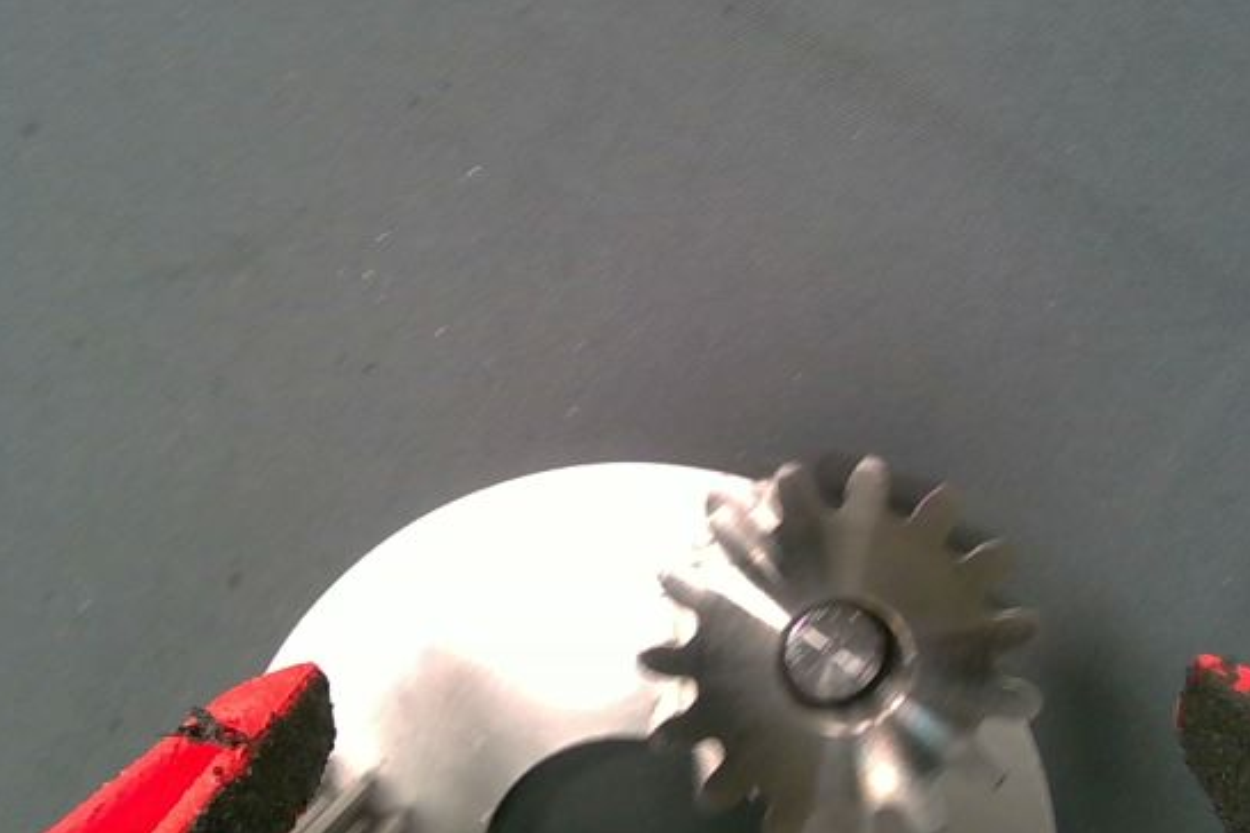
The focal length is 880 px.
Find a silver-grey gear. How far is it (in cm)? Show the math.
Location: (843, 667)
Edges: (656, 672), (1026, 640)
Apparent size = √((1026 − 656)² + (672 − 640)²) = 371 px
Real size ≈ 4.6 cm
Depth = focal length × real size / apparent size = 880 × 4.6 / 371 = 10.9 cm
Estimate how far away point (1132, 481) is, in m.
0.14
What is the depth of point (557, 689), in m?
0.14
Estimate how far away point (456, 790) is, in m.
0.14
